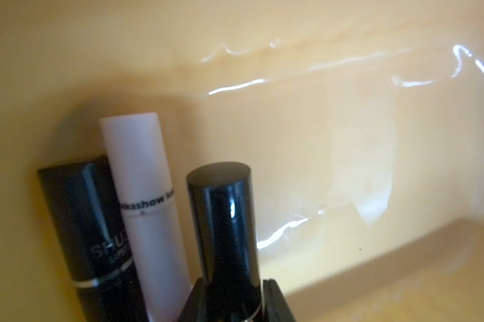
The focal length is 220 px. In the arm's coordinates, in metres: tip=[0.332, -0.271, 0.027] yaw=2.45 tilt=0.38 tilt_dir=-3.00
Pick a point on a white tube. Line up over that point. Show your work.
White tube: pixel (140, 177)
Where the gripper would land: (245, 289)
Gap right in the image ≈ -0.037 m
Gap up in the image ≈ 0.051 m
Image right, in the arm's axes = (cos(yaw), sin(yaw)) = (cos(2.45), sin(2.45)) = (-0.770, 0.638)
Image up, in the arm's axes = (-sin(yaw), cos(yaw)) = (-0.638, -0.770)
Move = gap right × image right + gap up × image up = -0.037 × (-0.770, 0.638) + 0.051 × (-0.638, -0.770) = (-0.004, -0.063) m
Target = tip + move = (0.332, -0.271) + (-0.004, -0.063) = (0.328, -0.334) m
Length of the move = √((-0.004)² + (-0.063)²) = 0.063 m
Lined up before the move (within 0.02 m)? 0.063 ≥ 0.02, so no
